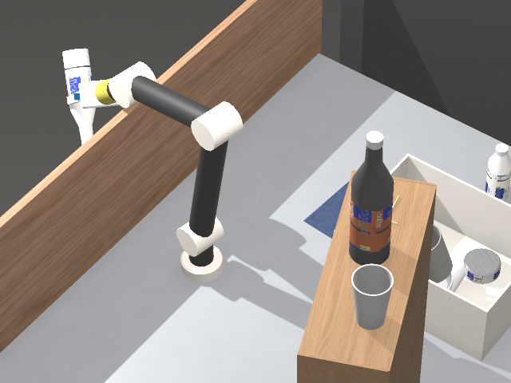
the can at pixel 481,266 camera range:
4.1 m
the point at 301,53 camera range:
4.6 m
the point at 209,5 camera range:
6.1 m
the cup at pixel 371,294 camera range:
3.2 m
